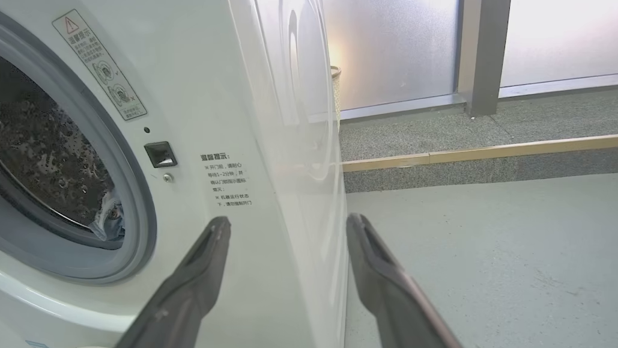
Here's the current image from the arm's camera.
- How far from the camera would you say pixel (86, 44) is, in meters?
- 0.202m.
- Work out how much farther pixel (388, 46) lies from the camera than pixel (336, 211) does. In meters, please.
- 0.535m.
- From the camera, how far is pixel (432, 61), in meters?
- 1.099m.
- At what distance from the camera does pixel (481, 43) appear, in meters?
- 0.951m.
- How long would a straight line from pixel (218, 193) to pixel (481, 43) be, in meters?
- 1.033m.
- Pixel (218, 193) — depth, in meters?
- 0.233m.
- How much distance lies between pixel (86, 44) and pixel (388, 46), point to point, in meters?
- 1.053m.
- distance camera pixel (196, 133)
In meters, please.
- 0.209m.
